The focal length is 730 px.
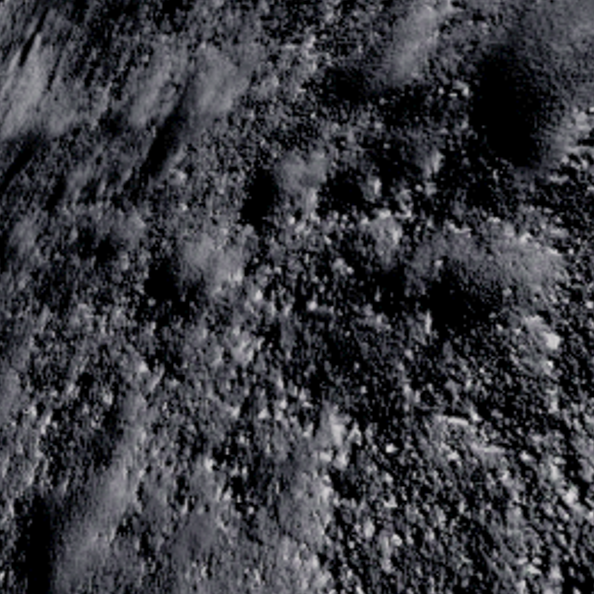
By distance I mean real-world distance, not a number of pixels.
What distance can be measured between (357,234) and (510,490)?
2.07 m

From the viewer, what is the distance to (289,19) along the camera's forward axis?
7.49 meters

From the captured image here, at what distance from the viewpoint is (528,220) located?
378 cm

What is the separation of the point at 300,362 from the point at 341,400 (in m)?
0.47

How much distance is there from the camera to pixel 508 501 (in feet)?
9.55

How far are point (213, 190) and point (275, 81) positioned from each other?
4.35 feet

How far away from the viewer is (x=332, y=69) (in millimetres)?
6219

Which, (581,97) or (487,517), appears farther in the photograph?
(581,97)

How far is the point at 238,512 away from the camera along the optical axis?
3739 millimetres

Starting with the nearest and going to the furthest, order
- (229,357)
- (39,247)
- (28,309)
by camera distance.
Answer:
(229,357), (28,309), (39,247)

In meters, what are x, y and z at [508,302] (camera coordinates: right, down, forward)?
(0.97, 0.03, 3.53)

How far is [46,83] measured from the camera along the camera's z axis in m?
11.8

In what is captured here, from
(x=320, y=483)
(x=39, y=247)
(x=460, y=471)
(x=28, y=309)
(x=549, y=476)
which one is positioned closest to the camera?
(x=549, y=476)

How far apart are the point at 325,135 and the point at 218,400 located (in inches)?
90.6

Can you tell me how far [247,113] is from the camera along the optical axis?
6781mm

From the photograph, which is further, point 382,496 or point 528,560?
point 382,496

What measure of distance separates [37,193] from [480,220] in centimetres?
693

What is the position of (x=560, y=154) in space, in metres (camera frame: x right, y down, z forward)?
(1.34, -0.73, 3.94)

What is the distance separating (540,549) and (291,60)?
527 cm

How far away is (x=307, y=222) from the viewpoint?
503 cm

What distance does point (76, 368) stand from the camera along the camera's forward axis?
583 centimetres

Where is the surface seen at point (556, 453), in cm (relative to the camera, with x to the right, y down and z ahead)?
(99, 61, 292)

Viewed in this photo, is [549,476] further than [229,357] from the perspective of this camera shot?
No
